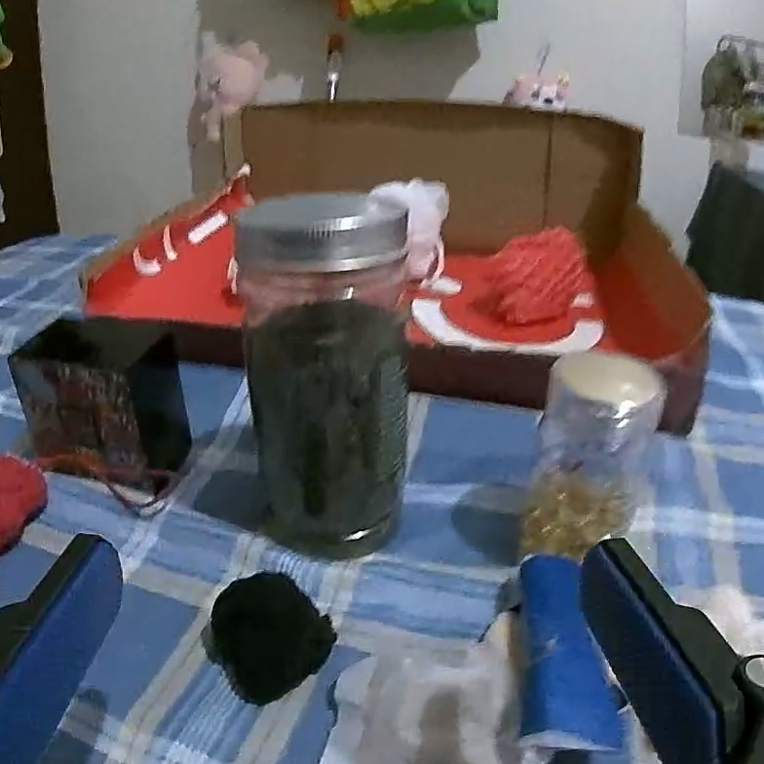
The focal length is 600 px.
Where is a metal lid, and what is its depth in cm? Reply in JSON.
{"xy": [300, 231], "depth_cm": 16.7}
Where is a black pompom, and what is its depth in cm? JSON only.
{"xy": [273, 636], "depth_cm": 16.3}
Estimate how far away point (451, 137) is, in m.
0.485
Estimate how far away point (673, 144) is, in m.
1.176
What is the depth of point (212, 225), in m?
0.494
